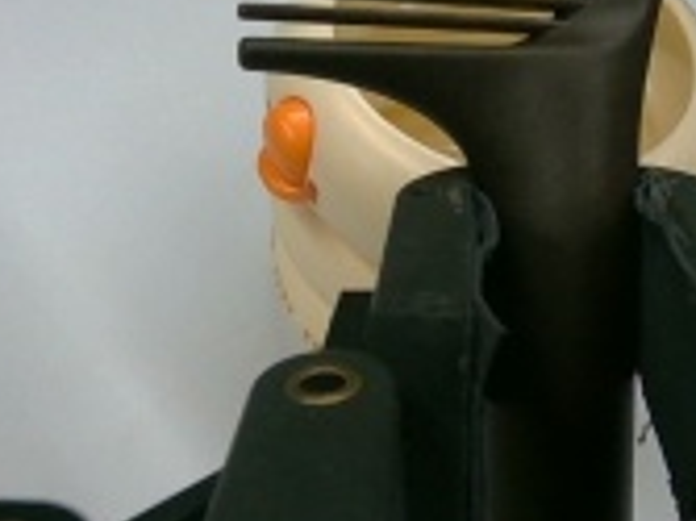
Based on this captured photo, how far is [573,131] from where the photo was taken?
3.26 inches

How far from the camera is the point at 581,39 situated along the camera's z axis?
3.22 inches

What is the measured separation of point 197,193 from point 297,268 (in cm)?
7.4

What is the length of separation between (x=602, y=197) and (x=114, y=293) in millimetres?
199

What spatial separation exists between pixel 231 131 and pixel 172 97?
23 mm

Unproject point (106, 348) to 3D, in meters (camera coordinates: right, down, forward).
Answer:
(-0.062, 0.023, 0.254)

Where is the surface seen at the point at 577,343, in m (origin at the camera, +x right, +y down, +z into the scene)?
(0.022, 0.008, 0.086)

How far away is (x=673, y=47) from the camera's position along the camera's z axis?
0.646 feet

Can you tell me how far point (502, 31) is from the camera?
8.4cm

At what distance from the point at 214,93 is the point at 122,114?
29 millimetres

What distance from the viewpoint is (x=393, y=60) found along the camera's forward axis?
0.08 meters

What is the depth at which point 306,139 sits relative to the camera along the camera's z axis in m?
0.18

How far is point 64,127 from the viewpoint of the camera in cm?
29.2

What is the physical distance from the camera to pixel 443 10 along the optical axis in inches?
3.32

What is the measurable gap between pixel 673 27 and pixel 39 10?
0.22 m

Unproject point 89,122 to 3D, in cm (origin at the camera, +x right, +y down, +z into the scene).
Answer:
(-7.9, -4.3, 29.4)

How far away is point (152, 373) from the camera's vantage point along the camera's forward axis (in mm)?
250
